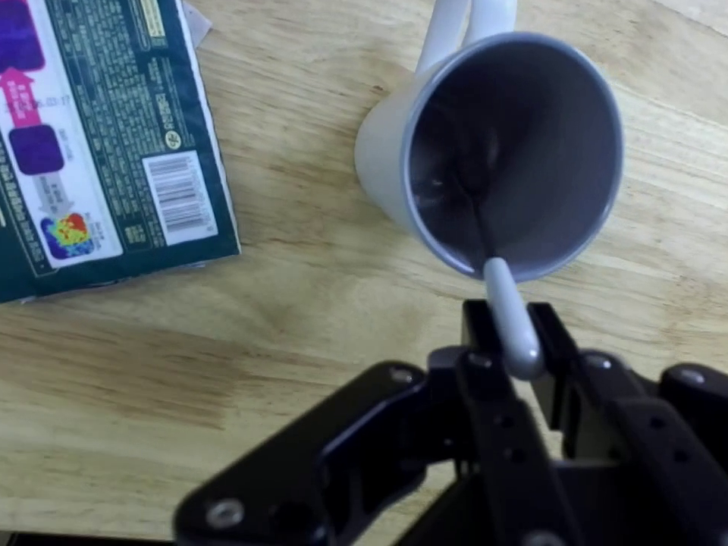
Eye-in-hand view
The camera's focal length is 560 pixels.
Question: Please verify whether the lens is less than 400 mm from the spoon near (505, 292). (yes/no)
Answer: yes

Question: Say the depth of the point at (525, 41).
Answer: 186 mm

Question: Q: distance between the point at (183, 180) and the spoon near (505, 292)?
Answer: 169 mm

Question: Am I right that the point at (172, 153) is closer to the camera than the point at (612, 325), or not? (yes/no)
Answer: yes

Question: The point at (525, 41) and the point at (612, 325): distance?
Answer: 235 mm

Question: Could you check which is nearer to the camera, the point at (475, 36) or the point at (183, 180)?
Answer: the point at (475, 36)

